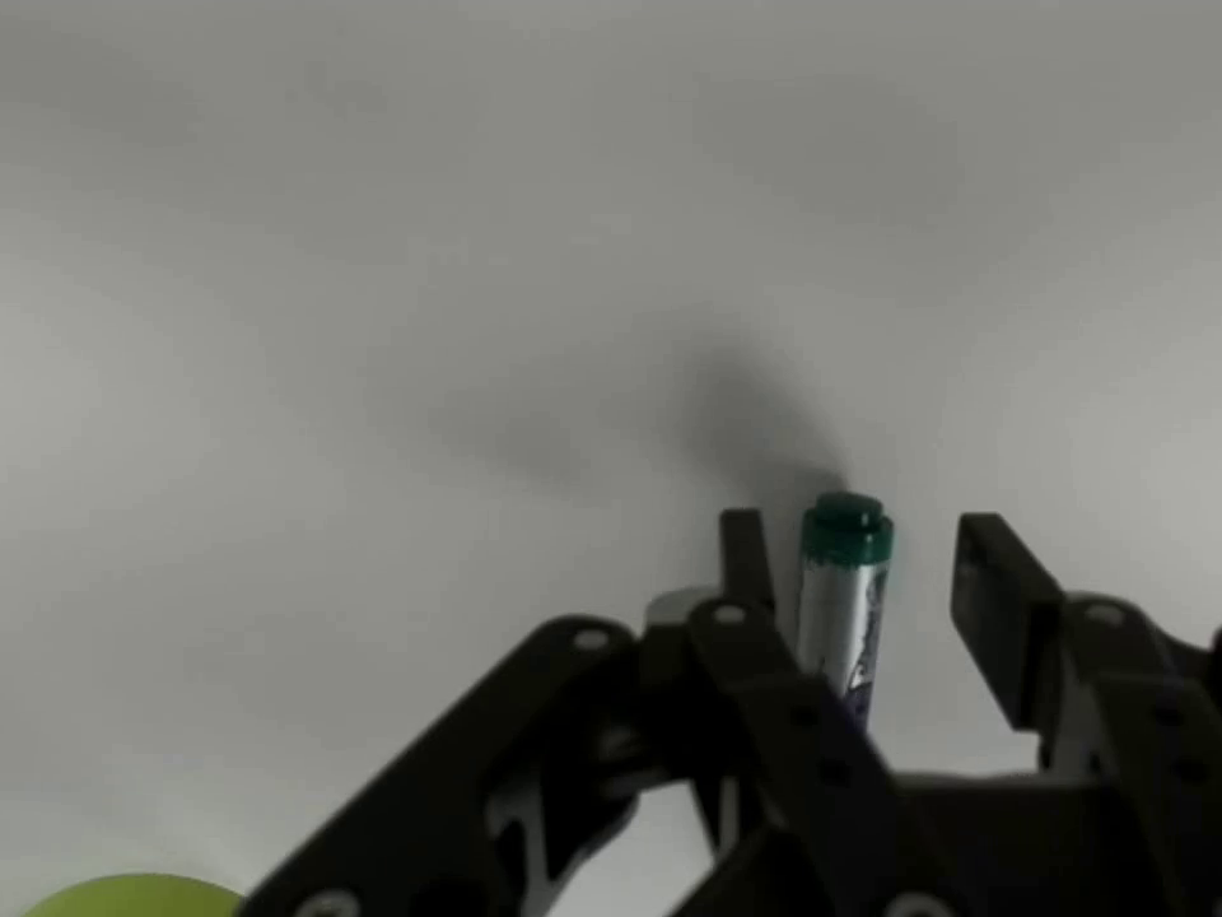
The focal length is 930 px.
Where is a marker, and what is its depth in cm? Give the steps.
Pixel: (843, 599)
Endpoints: (799, 602), (881, 610)
Size in the image = √((881 - 799)² + (610 - 602)²) = 82 px
Actual size ≈ 1.7 cm
Distance from the camera = focal length · actual size / size in the image = 930 · 1.7 / 82 = 19.3 cm
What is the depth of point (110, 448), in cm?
19.7
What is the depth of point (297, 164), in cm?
18.4
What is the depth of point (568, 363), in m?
0.197
